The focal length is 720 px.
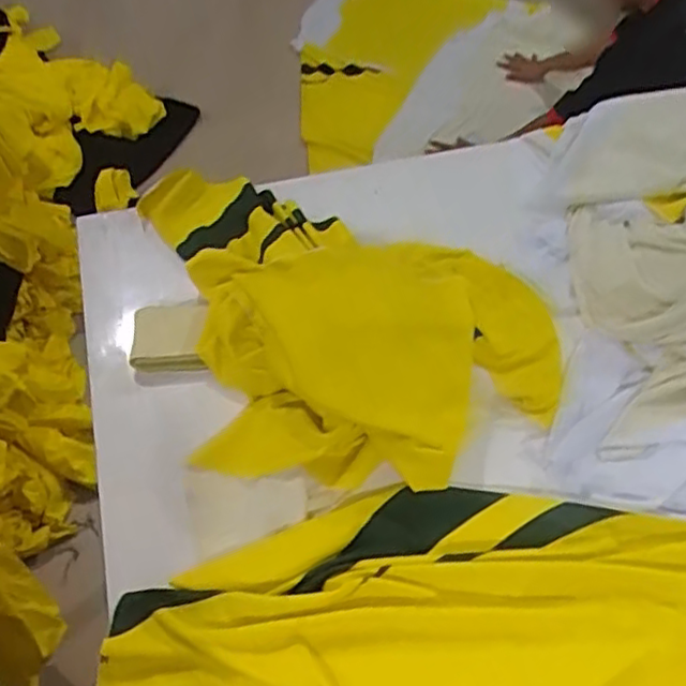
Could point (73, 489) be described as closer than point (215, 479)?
No

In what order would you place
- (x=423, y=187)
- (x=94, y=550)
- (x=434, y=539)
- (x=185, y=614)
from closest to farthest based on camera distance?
(x=185, y=614) < (x=434, y=539) < (x=423, y=187) < (x=94, y=550)

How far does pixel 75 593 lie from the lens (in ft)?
4.855

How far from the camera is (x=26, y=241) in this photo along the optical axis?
1546 mm

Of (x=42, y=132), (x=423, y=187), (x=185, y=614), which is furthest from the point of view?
(x=42, y=132)

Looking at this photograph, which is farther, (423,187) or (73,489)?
(73,489)

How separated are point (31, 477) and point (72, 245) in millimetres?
571

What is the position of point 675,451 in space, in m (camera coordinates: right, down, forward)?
(0.306, 0.100, 0.664)

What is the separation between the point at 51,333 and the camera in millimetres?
1697

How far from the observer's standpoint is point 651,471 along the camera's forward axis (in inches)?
25.81

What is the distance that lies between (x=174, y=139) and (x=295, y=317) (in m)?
2.202

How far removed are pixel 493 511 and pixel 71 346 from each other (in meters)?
1.249

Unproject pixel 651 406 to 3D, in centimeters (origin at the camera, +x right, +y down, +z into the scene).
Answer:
(29.5, 6.1, 69.1)

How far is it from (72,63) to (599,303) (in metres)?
1.498

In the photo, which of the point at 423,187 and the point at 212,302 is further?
the point at 423,187

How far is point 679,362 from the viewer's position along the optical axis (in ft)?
2.316

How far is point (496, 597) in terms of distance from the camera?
0.593 metres

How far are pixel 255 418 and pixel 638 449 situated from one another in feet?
1.176

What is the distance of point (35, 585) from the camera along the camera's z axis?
113.8 cm

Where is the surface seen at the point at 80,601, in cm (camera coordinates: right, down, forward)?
(-54.2, 53.5, 149.5)

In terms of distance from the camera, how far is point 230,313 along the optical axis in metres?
0.716

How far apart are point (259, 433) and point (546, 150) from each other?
52.1 cm

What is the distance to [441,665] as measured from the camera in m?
0.567
